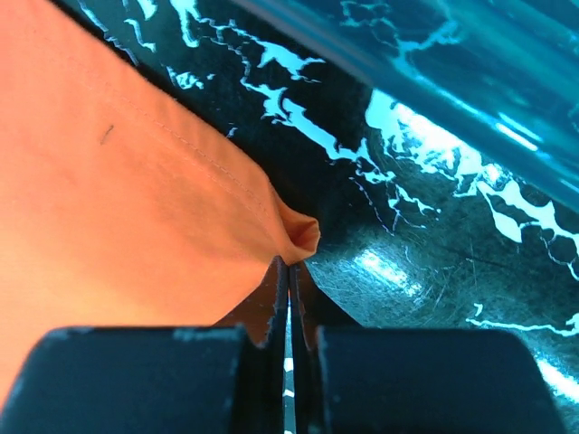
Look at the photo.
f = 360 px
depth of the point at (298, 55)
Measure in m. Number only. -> 0.123
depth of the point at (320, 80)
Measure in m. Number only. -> 0.125
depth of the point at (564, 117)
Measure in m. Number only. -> 0.113
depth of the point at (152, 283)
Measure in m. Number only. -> 0.168
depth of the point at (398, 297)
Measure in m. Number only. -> 0.157
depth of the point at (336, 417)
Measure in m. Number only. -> 0.030
